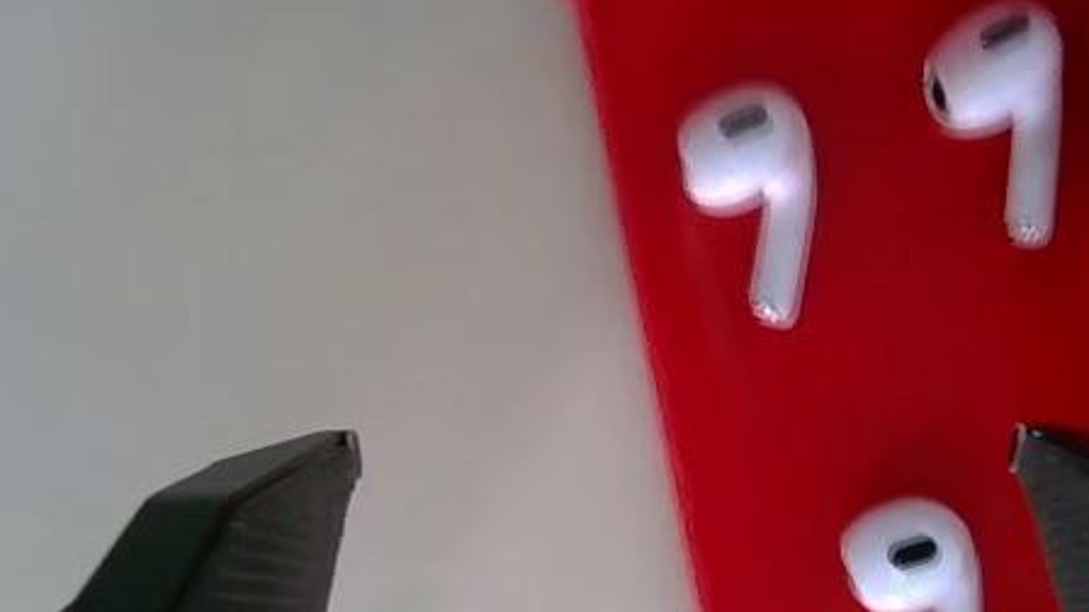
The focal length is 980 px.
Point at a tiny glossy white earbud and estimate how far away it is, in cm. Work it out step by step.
Position in the image: (992, 71)
Edge pixels: (941, 123), (1061, 123)
Apparent size = 1061 - 941 = 120 px
Physical size: about 2.2 cm
Depth = focal length * physical size / apparent size = 980 * 2.2 / 120 = 18.0 cm
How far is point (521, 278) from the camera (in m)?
0.193
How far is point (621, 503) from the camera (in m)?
0.190
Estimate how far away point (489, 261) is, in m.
0.193
